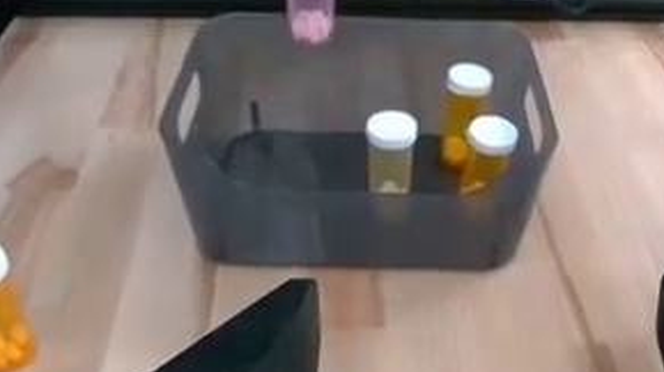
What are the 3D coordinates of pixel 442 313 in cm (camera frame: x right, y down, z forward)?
(5.7, 6.4, 37.6)

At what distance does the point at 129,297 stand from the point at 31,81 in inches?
9.05

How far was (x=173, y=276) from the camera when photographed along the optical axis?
0.40 m

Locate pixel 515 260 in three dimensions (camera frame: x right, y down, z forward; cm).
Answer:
(10.2, 4.1, 40.4)

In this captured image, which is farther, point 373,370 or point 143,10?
point 143,10

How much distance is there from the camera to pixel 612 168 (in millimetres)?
463

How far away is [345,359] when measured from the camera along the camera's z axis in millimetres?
357

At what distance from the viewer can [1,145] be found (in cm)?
49.4

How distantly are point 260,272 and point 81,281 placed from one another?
0.09 m

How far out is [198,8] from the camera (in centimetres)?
62.2

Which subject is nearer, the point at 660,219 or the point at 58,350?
the point at 58,350

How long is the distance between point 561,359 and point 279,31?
0.25 metres

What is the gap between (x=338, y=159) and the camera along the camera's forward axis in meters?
0.47

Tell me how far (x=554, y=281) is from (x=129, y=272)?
22.3 cm

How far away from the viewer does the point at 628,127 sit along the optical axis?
49.7 centimetres

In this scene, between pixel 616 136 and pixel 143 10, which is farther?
pixel 143 10

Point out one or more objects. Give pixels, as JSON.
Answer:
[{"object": "dark bin", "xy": [352, 171]}]

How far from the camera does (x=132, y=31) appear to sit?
1.992 feet
